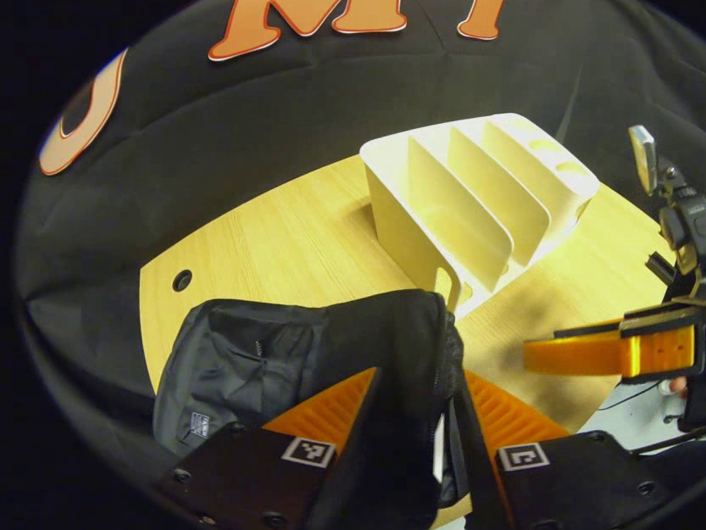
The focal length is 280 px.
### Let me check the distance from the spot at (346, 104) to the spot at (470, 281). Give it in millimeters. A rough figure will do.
484

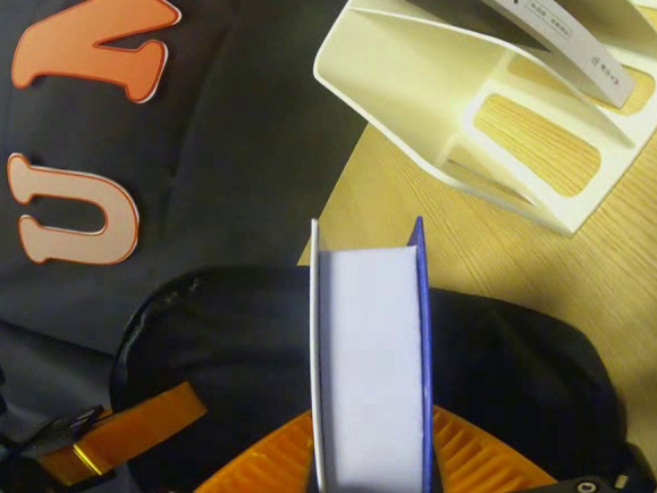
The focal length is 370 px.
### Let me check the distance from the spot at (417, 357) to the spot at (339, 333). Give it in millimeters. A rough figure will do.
26

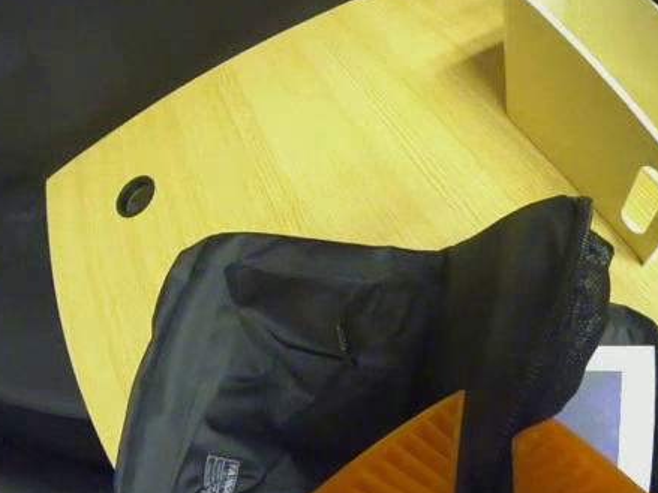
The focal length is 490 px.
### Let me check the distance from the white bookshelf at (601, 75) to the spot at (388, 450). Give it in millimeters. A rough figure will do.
266

